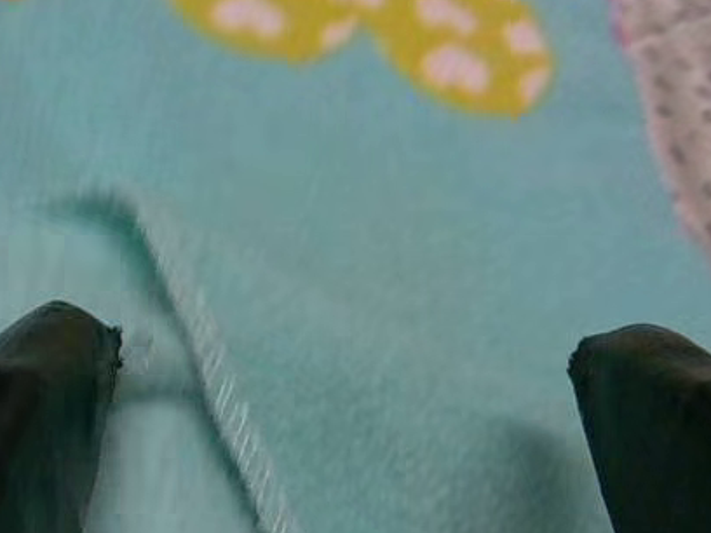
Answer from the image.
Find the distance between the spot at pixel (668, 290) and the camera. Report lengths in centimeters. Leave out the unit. 18.8
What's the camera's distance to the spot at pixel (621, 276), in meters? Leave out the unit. 0.185
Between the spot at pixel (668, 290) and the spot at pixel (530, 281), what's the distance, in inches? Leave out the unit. 1.7
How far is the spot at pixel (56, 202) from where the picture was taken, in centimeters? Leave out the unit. 11.9
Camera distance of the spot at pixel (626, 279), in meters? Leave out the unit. 0.184
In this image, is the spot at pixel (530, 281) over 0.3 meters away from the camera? No
